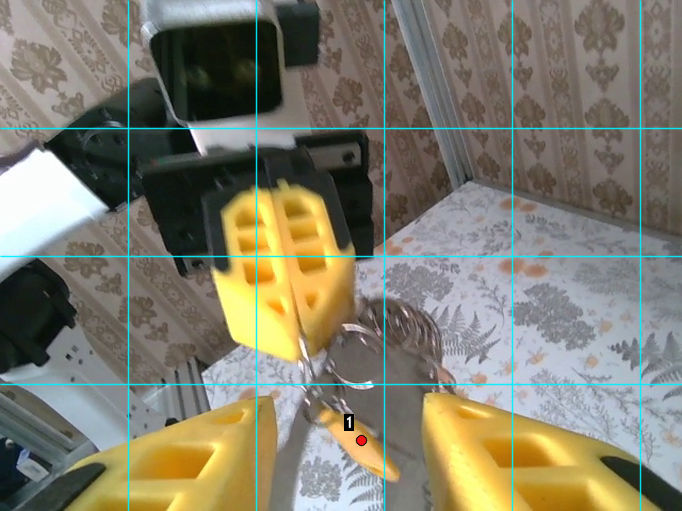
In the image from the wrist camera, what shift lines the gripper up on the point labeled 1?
Translate 0.2 inches to the right and 1.7 inches down.

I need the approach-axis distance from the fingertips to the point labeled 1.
1.2 inches in the pointing direction.

